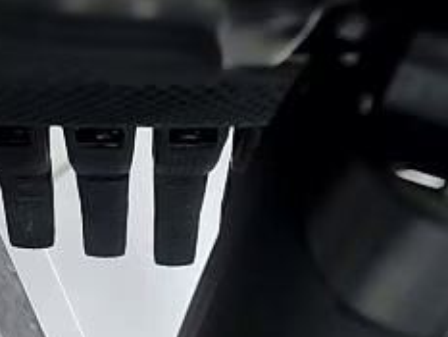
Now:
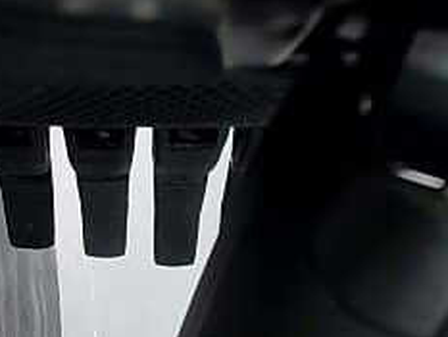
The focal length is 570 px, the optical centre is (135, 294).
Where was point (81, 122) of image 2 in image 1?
on the gripper
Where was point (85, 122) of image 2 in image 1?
on the gripper
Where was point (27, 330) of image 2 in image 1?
out of view
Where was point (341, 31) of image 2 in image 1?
on the gripper
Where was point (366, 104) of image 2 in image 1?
on the gripper
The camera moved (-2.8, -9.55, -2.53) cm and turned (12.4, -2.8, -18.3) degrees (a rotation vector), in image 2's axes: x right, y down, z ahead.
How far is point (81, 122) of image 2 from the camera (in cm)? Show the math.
Same point in image 1: it moves with the camera, so can't triangulate
Depth by eye ≈ 7.5 cm
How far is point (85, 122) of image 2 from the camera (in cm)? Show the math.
Same point in image 1: it moves with the camera, so can't triangulate
Depth by eye ≈ 7.5 cm
